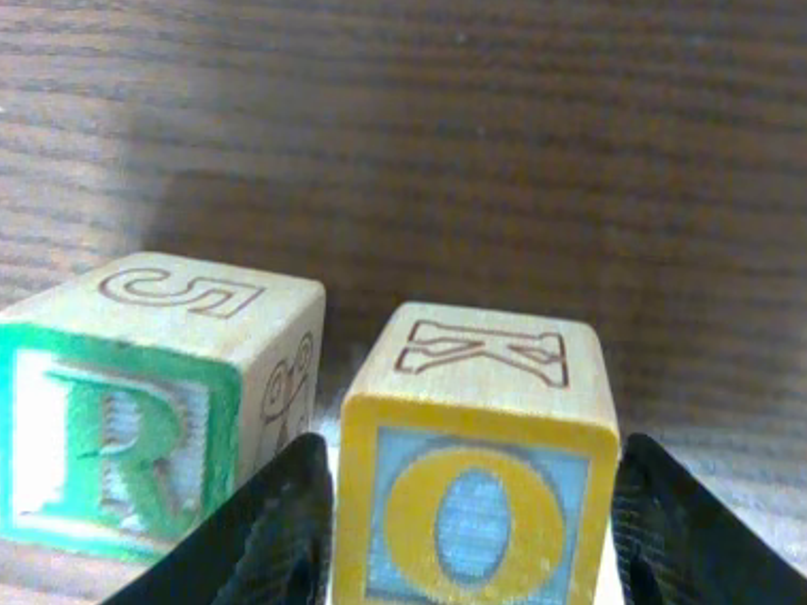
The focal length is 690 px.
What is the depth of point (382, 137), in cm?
9.7
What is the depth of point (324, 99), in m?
0.10
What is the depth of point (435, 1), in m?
0.09
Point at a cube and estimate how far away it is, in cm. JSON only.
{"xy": [150, 378], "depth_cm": 7.5}
